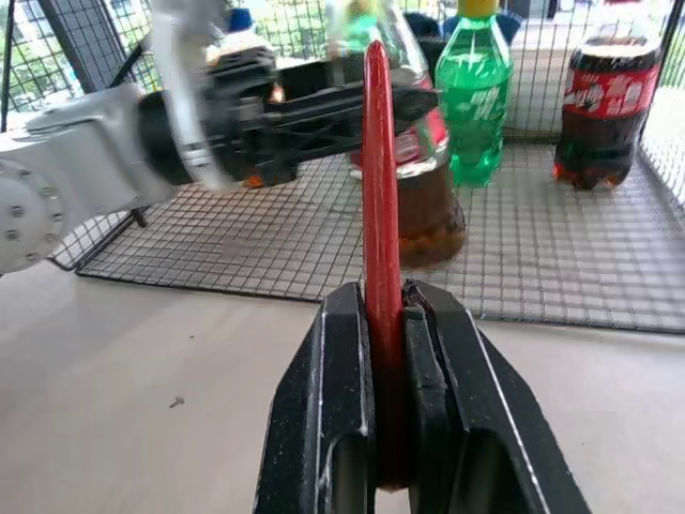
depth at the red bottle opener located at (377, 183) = 8 centimetres
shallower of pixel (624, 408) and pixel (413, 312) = pixel (413, 312)
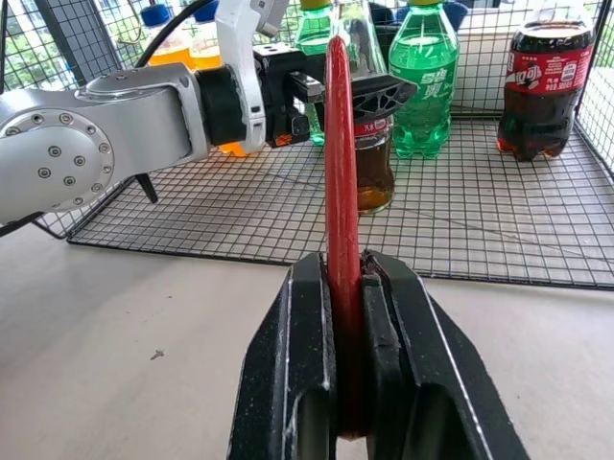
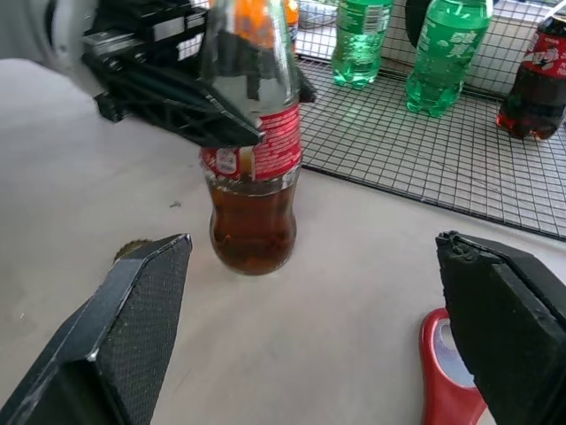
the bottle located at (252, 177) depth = 17 centimetres
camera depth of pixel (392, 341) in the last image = 19 centimetres
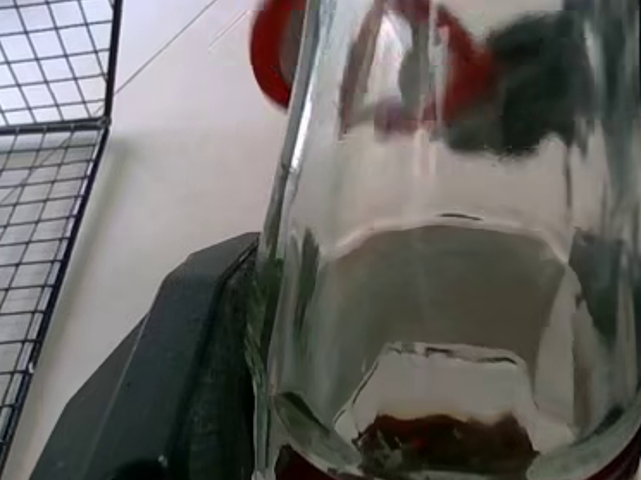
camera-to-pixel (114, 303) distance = 24 centimetres
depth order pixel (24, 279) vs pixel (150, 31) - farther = pixel (150, 31)
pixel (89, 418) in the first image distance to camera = 25 centimetres
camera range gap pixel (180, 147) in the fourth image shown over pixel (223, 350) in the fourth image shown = 24 centimetres
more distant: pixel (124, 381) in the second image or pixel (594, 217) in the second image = pixel (594, 217) in the second image
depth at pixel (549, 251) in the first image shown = 31 centimetres
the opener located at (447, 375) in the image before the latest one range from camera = 17 centimetres
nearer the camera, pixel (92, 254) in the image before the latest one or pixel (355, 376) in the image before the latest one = pixel (355, 376) in the image before the latest one
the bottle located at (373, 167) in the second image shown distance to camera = 30 centimetres
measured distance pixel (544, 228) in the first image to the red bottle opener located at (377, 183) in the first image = 29 centimetres
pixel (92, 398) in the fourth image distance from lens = 7 centimetres
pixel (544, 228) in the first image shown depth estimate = 33 centimetres
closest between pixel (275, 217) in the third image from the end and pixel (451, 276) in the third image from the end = pixel (451, 276) in the third image from the end
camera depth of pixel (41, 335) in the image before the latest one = 18 centimetres
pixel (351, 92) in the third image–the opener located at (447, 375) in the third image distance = 34 centimetres
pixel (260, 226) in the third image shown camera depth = 20 centimetres
